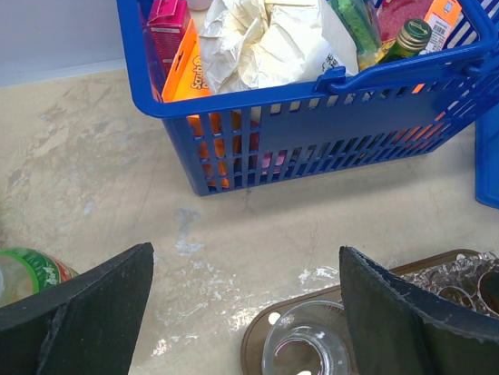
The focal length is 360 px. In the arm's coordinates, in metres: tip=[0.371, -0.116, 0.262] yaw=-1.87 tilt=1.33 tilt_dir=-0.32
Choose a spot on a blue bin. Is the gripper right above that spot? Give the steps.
Blue bin: at (336, 123)
Going straight down, the gripper lands at: (237, 330)
Gap right in the image: about 0.083 m
Gap up in the image: about 0.164 m
Image right, in the arm's axes = (cos(yaw), sin(yaw)) = (cos(-1.87), sin(-1.87)) = (-0.295, -0.956)
Image up, in the arm's axes = (-sin(yaw), cos(yaw)) = (0.956, -0.295)
Move = gap right * image right + gap up * image up = 0.083 * (-0.295, -0.956) + 0.164 * (0.956, -0.295) = (0.132, -0.128) m
Target = tip + move = (0.371, -0.116) + (0.132, -0.128) = (0.503, -0.244) m
Distance to move = sqrt(0.132^2 + (-0.128)^2) = 0.184 m
Lined up (within 0.02 m)? 0.184 >= 0.02, so no
